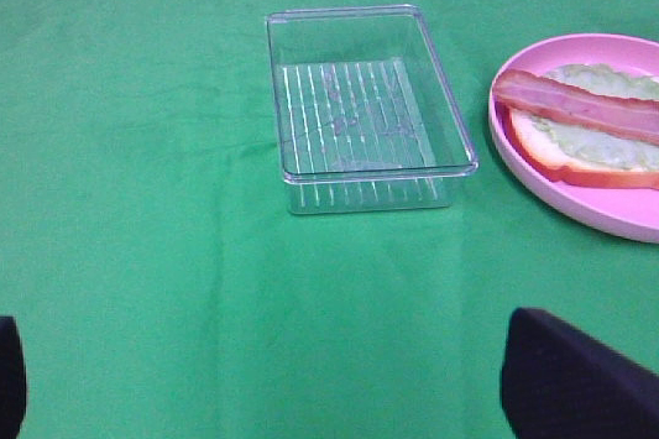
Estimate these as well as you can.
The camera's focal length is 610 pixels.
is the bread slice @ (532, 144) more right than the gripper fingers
Yes.
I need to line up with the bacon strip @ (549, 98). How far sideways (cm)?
Should be 22.8 cm right.
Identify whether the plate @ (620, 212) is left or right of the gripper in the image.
Hmm, right.
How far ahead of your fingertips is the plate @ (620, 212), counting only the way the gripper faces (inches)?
Estimated 11.8 in.
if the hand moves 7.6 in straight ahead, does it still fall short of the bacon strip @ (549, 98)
Yes.
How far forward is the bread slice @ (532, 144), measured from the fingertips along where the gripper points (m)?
0.337 m in the pointing direction.
